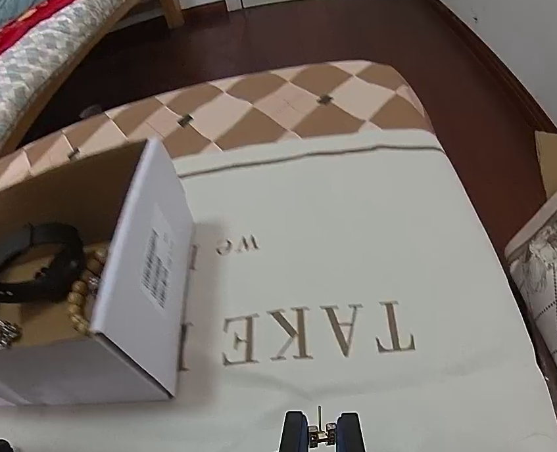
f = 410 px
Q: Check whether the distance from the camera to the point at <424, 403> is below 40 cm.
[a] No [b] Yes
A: b
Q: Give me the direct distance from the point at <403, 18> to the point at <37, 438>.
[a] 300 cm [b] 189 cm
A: b
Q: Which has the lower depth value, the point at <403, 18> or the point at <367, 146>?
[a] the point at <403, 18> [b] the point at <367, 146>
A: b
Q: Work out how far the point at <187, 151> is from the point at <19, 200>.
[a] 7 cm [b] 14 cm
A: b
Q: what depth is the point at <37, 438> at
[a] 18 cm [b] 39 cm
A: a
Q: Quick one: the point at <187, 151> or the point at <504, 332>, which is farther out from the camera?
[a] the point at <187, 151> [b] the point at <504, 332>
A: a
